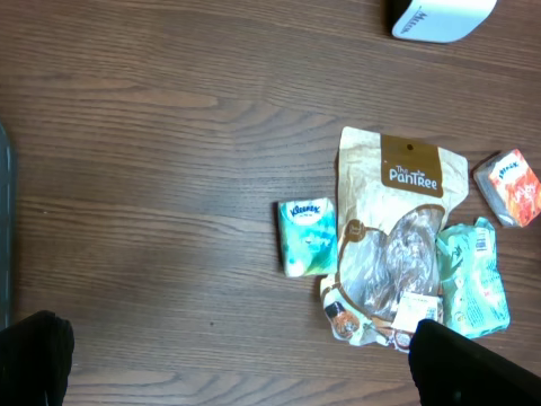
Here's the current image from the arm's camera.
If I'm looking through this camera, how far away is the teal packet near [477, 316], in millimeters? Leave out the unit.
386

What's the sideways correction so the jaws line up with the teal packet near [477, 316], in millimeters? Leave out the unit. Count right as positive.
255

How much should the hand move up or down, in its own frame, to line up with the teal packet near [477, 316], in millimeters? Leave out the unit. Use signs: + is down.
205

